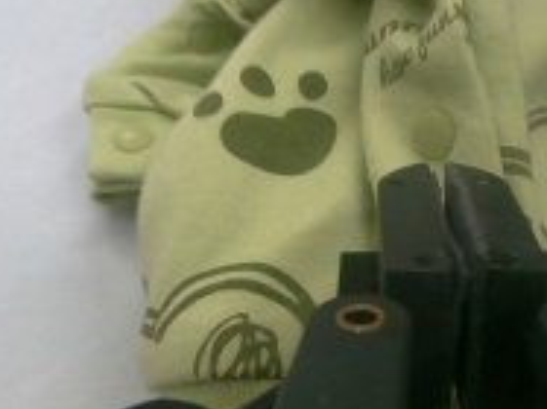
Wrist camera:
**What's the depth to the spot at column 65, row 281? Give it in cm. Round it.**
Somewhere near 15 centimeters.

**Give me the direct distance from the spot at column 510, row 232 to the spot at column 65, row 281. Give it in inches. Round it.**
About 4 inches apart.

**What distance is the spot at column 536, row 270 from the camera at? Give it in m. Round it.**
Its depth is about 0.07 meters.

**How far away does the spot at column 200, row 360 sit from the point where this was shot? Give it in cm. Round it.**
The spot at column 200, row 360 sits about 10 centimeters away.

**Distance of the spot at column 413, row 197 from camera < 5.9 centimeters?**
No

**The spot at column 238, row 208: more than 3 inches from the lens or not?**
Yes

